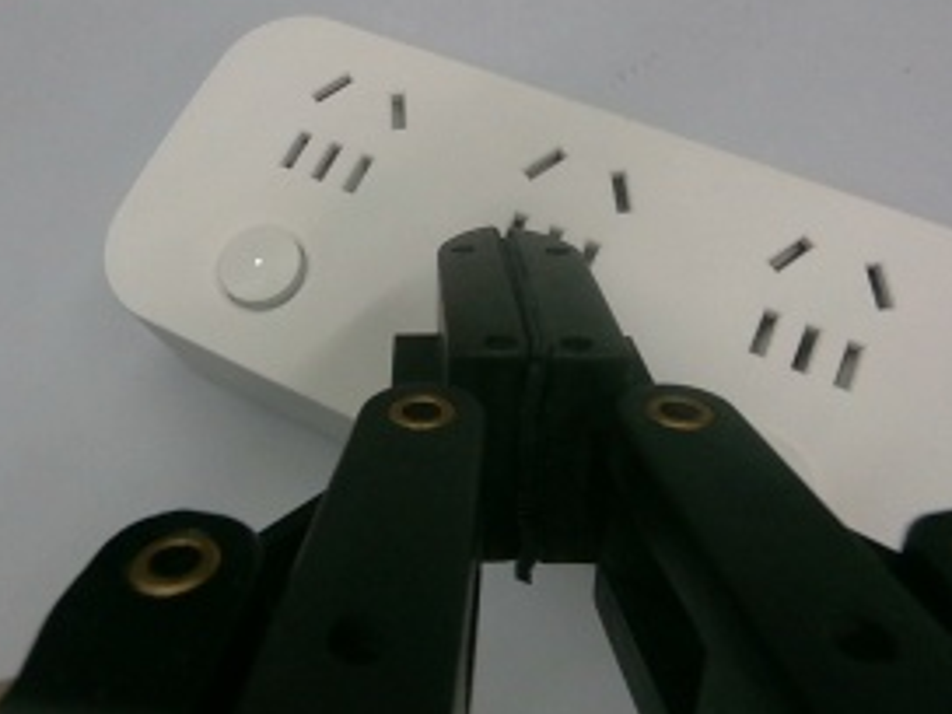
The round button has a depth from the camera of thirteen centimetres.
